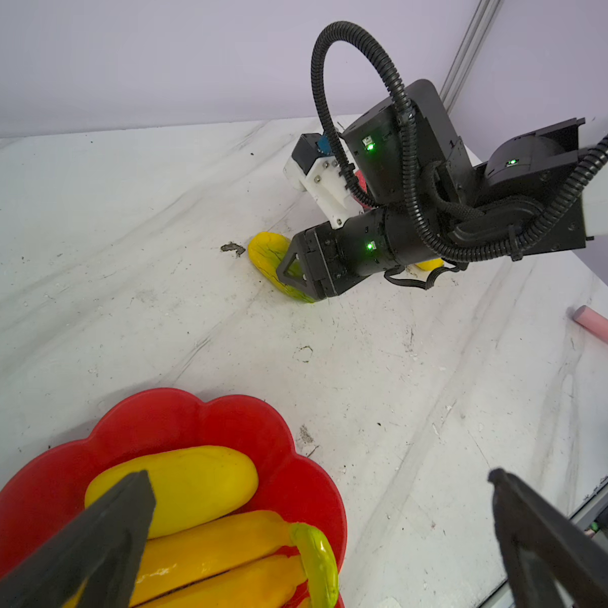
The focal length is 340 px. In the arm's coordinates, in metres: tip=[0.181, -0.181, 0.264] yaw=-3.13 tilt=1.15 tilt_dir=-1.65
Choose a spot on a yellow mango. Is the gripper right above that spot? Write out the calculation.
Yellow mango: pixel (202, 480)
Spot straight below the gripper: (263, 556)
Gap right in the image ≈ -0.051 m
Gap up in the image ≈ 0.043 m
Image right, in the arm's axes = (cos(yaw), sin(yaw)) = (cos(-3.13), sin(-3.13)) = (-1.000, -0.012)
Image up, in the arm's axes = (-sin(yaw), cos(yaw)) = (0.012, -1.000)
Move = gap right × image right + gap up × image up = -0.051 × (-1.000, -0.012) + 0.043 × (0.012, -1.000) = (0.052, -0.042) m
Goal = tip + move = (0.181, -0.181) + (0.052, -0.042) = (0.233, -0.223) m
Length of the move = √(0.052² + (-0.042)²) = 0.067 m
Lined up (within 0.02 m)? 0.067 ≥ 0.02, so no
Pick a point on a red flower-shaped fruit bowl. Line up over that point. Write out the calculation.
Red flower-shaped fruit bowl: pixel (158, 421)
Spot straight below the gripper: (263, 556)
Gap right in the image ≈ -0.097 m
Gap up in the image ≈ 0.088 m
Image right, in the arm's axes = (cos(yaw), sin(yaw)) = (cos(-3.13), sin(-3.13)) = (-1.000, -0.012)
Image up, in the arm's axes = (-sin(yaw), cos(yaw)) = (0.012, -1.000)
Move = gap right × image right + gap up × image up = -0.097 × (-1.000, -0.012) + 0.088 × (0.012, -1.000) = (0.098, -0.087) m
Goal = tip + move = (0.181, -0.181) + (0.098, -0.087) = (0.279, -0.268) m
Length of the move = √(0.098² + (-0.087)²) = 0.131 m
Lined up before the move (within 0.02 m)? 0.131 ≥ 0.02, so no
